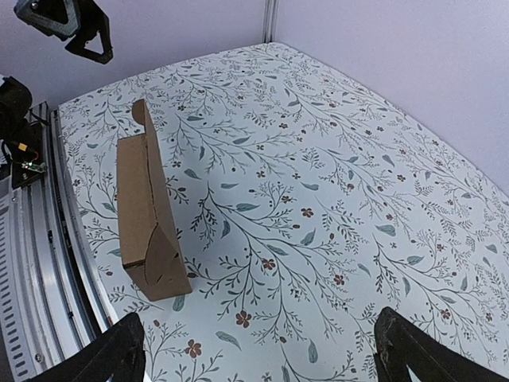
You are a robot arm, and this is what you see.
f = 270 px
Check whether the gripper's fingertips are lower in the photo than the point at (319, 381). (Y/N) N
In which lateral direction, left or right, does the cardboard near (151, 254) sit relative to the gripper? left
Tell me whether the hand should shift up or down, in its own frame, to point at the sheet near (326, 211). down
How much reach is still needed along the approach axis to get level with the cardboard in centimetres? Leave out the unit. 9.1
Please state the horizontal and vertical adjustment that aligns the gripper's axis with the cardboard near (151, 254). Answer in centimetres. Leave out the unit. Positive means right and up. -7.9, -3.7
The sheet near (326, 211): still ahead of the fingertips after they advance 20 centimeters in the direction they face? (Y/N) Y
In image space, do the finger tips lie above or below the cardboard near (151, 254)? below
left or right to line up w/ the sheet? right
